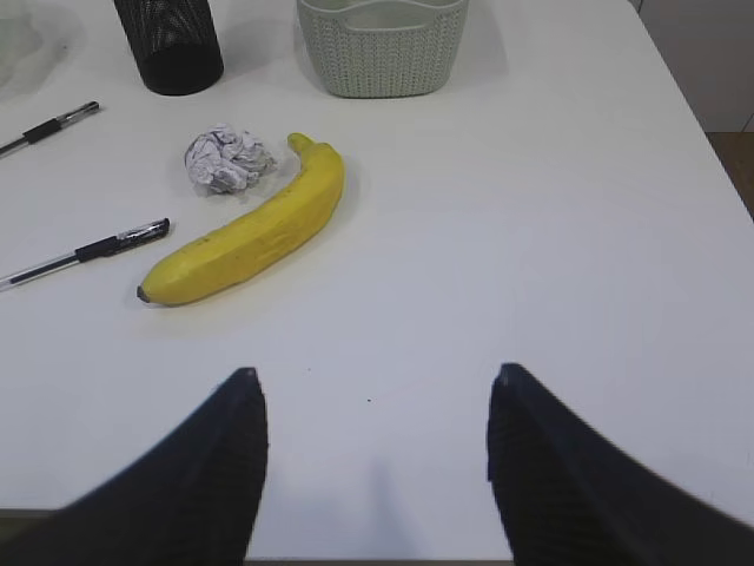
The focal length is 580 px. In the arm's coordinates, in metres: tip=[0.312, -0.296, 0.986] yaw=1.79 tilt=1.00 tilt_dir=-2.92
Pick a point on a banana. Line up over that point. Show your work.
Banana: at (233, 252)
Spot straight below the gripper: (369, 537)
Offset right in the image ≈ -0.089 m
Offset up in the image ≈ 0.174 m
Image right, in the arm's axes = (cos(yaw), sin(yaw)) = (cos(1.79), sin(1.79)) = (-0.217, 0.976)
Image up, in the arm's axes = (-sin(yaw), cos(yaw)) = (-0.976, -0.217)
Move = offset right × image right + offset up × image up = -0.089 × (-0.217, 0.976) + 0.174 × (-0.976, -0.217) = (-0.151, -0.125) m
Target = tip + move = (0.312, -0.296) + (-0.151, -0.125) = (0.161, -0.421) m
Distance to move = √((-0.151)² + (-0.125)²) = 0.196 m
Lined up to begin with (within 0.02 m)? 0.196 ≥ 0.02, so no
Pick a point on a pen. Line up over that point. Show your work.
Pen: at (126, 241)
Spot straight below the gripper: (369, 537)
Offset right in the image ≈ -0.178 m
Offset up in the image ≈ 0.206 m
Image right, in the arm's axes = (cos(yaw), sin(yaw)) = (cos(1.79), sin(1.79)) = (-0.217, 0.976)
Image up, in the arm's axes = (-sin(yaw), cos(yaw)) = (-0.976, -0.217)
Move = offset right × image right + offset up × image up = -0.178 × (-0.217, 0.976) + 0.206 × (-0.976, -0.217) = (-0.162, -0.218) m
Target = tip + move = (0.312, -0.296) + (-0.162, -0.218) = (0.150, -0.514) m
Distance to move = √((-0.162)² + (-0.218)²) = 0.272 m
Lined up to begin with (within 0.02 m)? 0.272 ≥ 0.02, so no
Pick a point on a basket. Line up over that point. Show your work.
Basket: at (372, 47)
Spot straight below the gripper: (369, 537)
Offset right in the image ≈ 0.007 m
Offset up in the image ≈ 0.376 m
Image right, in the arm's axes = (cos(yaw), sin(yaw)) = (cos(1.79), sin(1.79)) = (-0.217, 0.976)
Image up, in the arm's axes = (-sin(yaw), cos(yaw)) = (-0.976, -0.217)
Move = offset right × image right + offset up × image up = 0.007 × (-0.217, 0.976) + 0.376 × (-0.976, -0.217) = (-0.368, -0.075) m
Target = tip + move = (0.312, -0.296) + (-0.368, -0.075) = (-0.056, -0.371) m
Distance to move = √((-0.368)² + (-0.075)²) = 0.376 m
Lined up to begin with (within 0.02 m)? 0.376 ≥ 0.02, so no
